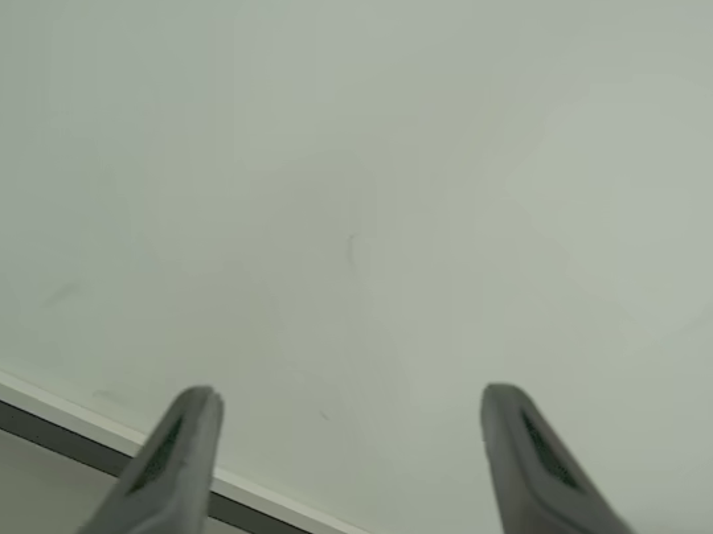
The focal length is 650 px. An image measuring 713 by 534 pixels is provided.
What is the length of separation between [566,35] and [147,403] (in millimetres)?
501

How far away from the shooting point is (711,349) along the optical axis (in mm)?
622

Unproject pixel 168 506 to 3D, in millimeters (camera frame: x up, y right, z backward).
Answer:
(-30, -23, -76)

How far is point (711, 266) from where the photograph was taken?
0.58m

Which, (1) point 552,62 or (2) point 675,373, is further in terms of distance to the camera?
(2) point 675,373

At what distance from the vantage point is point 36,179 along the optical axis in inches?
21.37

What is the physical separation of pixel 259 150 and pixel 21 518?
16.47 inches

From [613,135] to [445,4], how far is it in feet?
0.56

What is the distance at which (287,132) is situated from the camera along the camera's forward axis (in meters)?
0.53

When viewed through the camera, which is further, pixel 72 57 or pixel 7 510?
pixel 7 510

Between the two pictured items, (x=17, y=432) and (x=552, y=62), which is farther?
(x=17, y=432)

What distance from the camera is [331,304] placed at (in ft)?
1.96

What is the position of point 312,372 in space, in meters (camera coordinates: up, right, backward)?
(-0.104, -0.042, -0.629)

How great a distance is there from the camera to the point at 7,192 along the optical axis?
54.7 centimetres

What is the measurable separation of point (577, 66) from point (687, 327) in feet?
0.89

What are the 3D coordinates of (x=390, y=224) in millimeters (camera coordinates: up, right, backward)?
(36, 30, -564)

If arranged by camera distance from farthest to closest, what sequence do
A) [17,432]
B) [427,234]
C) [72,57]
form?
[17,432] > [427,234] > [72,57]

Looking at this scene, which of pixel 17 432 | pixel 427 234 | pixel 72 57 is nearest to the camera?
pixel 72 57

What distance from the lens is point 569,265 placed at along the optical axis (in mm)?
583

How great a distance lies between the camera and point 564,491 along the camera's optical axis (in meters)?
0.08

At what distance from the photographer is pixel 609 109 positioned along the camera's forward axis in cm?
52.7

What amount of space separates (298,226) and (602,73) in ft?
0.87

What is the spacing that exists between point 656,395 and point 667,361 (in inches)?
1.65
